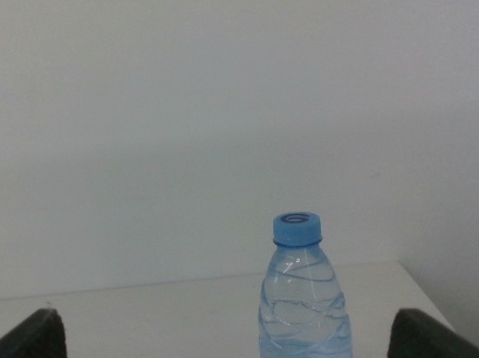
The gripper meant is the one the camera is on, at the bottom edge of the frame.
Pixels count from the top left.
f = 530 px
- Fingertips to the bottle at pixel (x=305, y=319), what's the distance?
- 24.5 centimetres
